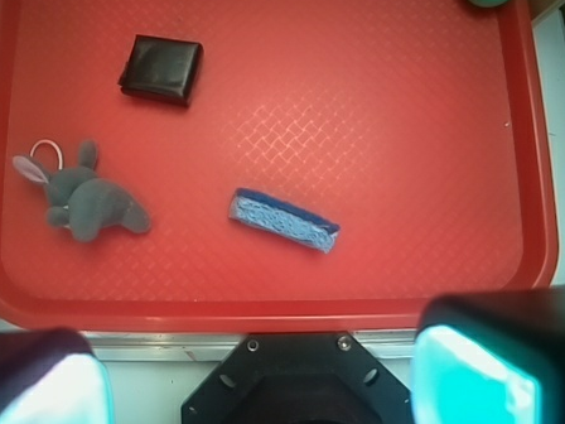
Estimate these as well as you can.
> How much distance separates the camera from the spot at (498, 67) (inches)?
Roughly 12.0 inches
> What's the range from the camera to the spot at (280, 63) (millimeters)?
Roughly 296 millimeters
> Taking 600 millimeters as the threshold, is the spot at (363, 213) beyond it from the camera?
No
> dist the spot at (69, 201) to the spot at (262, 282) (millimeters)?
Roughly 134 millimeters
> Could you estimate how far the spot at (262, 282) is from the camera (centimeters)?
Roughly 28.6 centimeters
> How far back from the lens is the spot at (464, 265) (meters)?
Roughly 0.294 meters
